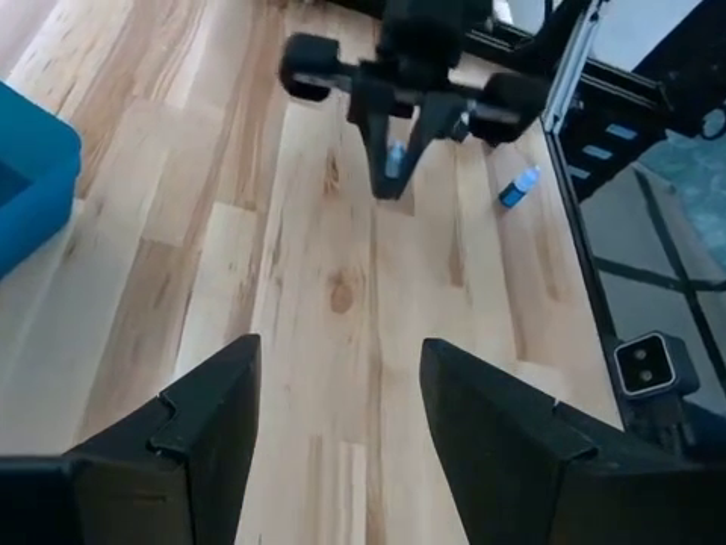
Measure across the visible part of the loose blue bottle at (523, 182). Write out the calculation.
True size: about 4.9 cm
Edge pixels: (502, 204), (538, 168)
Size in pixels = sqrt((538 - 502)^2 + (204 - 168)^2) = 51 px
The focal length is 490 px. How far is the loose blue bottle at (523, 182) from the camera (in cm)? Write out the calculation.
Depth = focal length * true size / size in pixels = 490 * 4.9 / 51 = 47.1 cm
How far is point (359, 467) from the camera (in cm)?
32.2
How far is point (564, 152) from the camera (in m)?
0.79
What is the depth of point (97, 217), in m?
0.35
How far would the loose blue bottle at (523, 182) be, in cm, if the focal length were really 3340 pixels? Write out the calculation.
Depth = focal length * true size / size in pixels = 3340 * 4.9 / 51 = 320.9 cm
